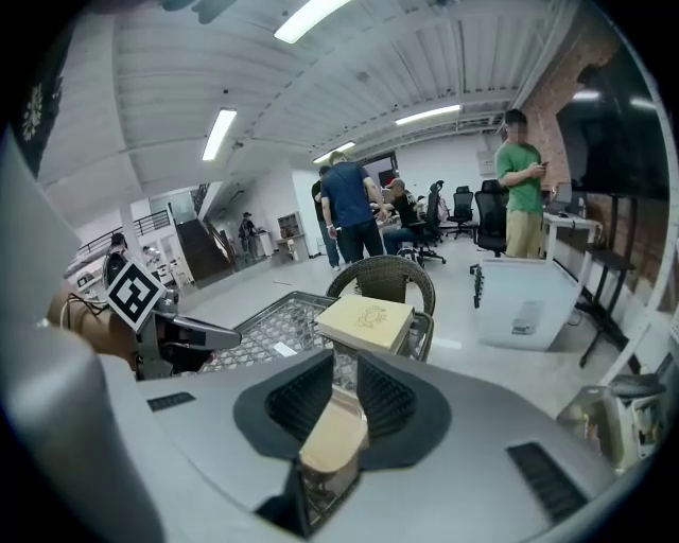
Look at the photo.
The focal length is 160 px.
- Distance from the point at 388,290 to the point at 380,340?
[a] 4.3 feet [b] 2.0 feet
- b
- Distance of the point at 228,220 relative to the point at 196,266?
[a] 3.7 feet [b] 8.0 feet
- b
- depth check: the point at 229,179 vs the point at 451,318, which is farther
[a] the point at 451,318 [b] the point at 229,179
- b
